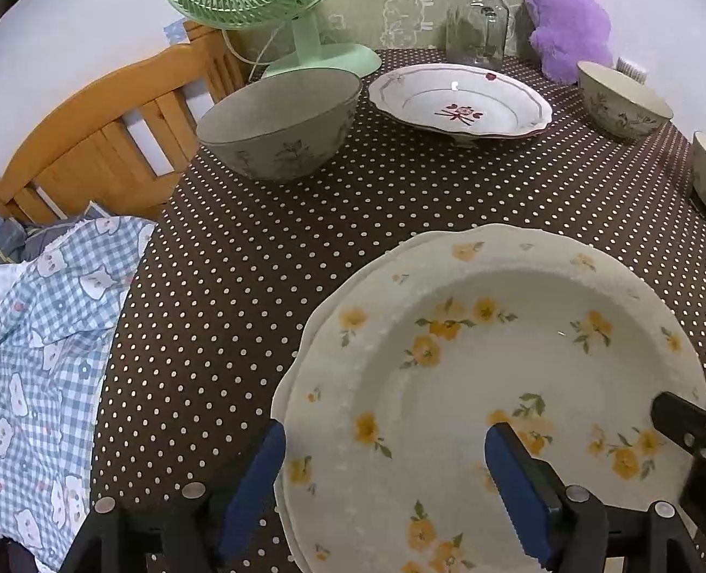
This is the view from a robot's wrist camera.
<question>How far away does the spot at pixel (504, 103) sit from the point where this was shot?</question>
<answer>~28.9 cm</answer>
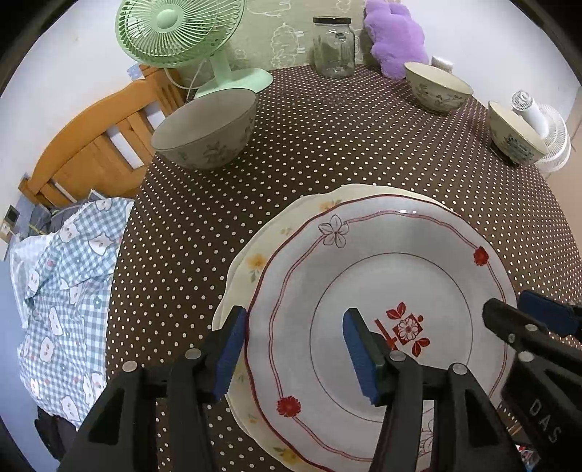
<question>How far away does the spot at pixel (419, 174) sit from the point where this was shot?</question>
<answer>~20.8 cm</answer>
